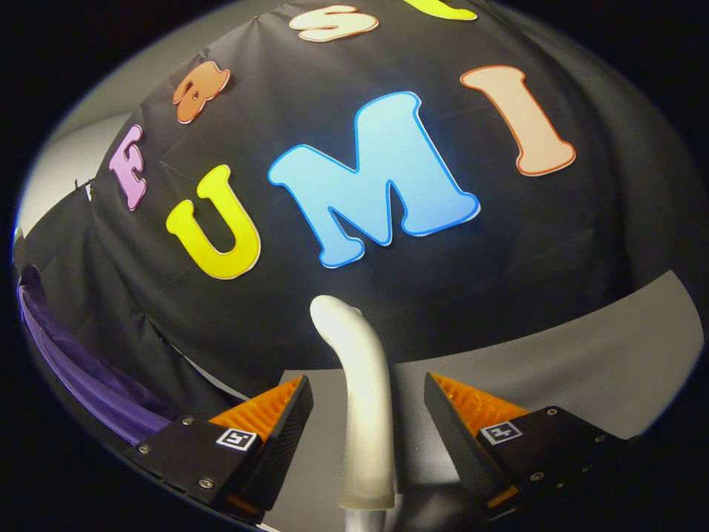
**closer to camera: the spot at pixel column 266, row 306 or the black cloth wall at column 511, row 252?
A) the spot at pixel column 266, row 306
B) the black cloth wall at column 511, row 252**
B) the black cloth wall at column 511, row 252

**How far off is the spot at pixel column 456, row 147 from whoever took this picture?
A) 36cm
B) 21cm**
A) 36cm

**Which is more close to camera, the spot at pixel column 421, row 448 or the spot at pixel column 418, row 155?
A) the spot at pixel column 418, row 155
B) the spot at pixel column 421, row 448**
B) the spot at pixel column 421, row 448

